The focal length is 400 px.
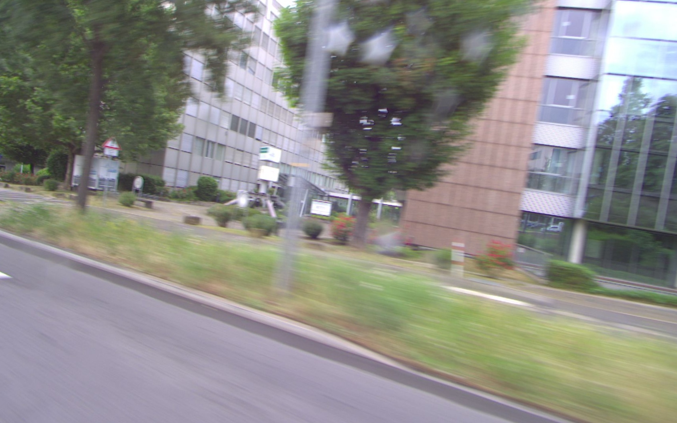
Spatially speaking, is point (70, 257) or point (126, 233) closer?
point (70, 257)

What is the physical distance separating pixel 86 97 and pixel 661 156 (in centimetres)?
2512

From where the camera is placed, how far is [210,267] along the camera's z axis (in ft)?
20.4

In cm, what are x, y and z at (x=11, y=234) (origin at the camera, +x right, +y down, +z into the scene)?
(-756, 51, 885)

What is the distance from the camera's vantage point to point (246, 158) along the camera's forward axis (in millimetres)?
45553

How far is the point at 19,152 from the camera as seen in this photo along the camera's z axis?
37982 millimetres

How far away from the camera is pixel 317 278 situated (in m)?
5.85

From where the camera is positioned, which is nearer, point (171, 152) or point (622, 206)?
point (622, 206)

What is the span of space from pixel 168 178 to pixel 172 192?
2670 mm

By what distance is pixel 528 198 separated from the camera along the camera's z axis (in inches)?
879

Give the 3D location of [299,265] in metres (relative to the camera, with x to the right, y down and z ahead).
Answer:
(-0.66, 0.88, 6.66)

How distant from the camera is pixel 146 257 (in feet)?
23.7

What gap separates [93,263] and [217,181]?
29057 mm

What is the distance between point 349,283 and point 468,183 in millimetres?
17990

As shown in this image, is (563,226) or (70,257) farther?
(563,226)

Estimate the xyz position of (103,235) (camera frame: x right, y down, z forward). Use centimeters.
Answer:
(-514, 50, 846)

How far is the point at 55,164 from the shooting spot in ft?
113

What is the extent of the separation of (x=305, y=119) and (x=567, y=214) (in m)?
20.7

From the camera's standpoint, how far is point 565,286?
1650 cm

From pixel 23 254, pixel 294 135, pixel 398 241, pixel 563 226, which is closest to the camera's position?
pixel 23 254

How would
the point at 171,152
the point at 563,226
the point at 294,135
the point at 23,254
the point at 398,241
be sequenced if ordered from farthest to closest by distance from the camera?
the point at 294,135, the point at 171,152, the point at 563,226, the point at 398,241, the point at 23,254

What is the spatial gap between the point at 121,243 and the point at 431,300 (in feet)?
21.1

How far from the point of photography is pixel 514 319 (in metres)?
5.86
